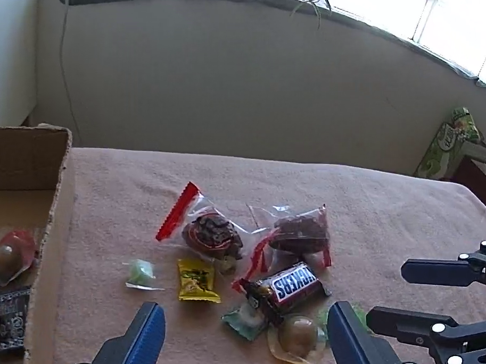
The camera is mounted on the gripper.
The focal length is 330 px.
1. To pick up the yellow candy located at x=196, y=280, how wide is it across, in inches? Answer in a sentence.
The span of the yellow candy located at x=196, y=280 from edge to edge is 1.0 in.
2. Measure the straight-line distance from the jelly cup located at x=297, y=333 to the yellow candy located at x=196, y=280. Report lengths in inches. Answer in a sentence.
The distance separating the jelly cup located at x=297, y=333 and the yellow candy located at x=196, y=280 is roughly 3.1 in.
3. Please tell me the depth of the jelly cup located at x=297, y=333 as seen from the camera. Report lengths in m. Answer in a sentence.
The camera sees the jelly cup located at x=297, y=333 at a depth of 0.208 m.
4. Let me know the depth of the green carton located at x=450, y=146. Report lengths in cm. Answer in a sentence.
From the viewpoint of this photo, the green carton located at x=450, y=146 is 90.2 cm away.
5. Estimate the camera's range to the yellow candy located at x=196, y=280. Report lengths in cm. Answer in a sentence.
In camera coordinates, the yellow candy located at x=196, y=280 has a depth of 22.3 cm.
